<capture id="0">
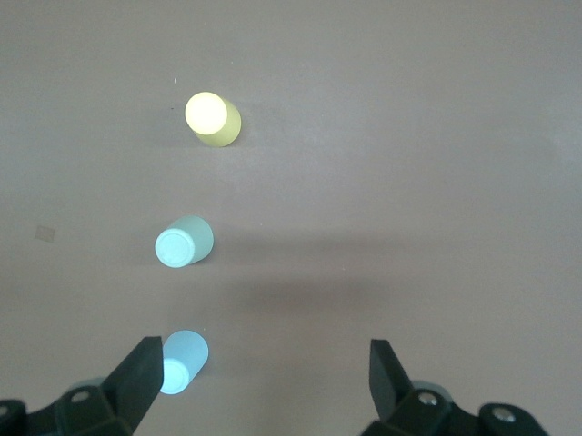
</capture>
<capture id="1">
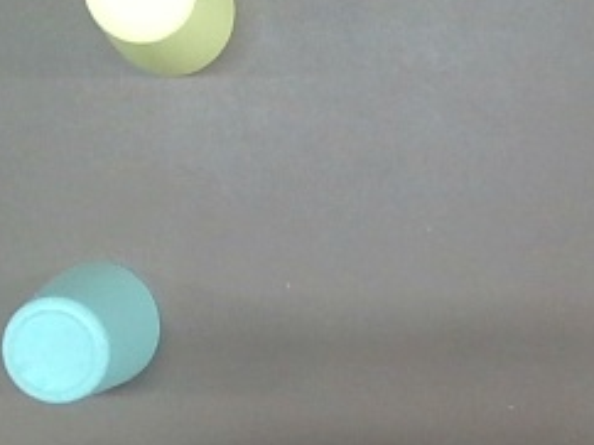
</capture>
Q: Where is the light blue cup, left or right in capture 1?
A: left
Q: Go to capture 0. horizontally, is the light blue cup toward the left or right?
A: left
